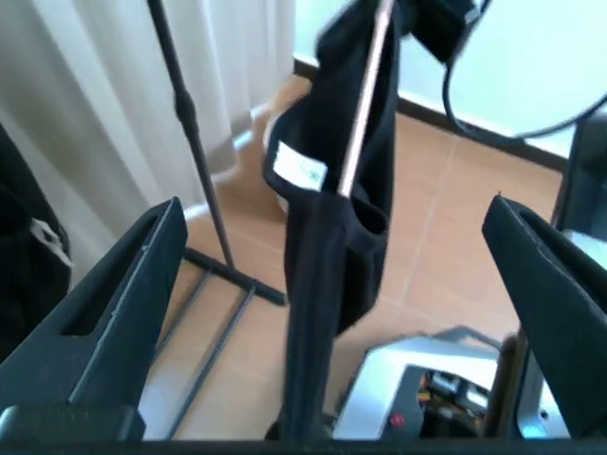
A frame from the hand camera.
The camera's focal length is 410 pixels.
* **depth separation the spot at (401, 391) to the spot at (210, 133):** 0.2 m
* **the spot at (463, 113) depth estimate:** 1.6 m
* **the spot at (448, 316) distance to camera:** 1.4 m
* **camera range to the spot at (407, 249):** 1.5 m
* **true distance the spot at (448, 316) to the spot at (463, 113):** 0.8 m
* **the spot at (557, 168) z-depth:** 1.6 m
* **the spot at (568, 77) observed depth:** 1.3 m
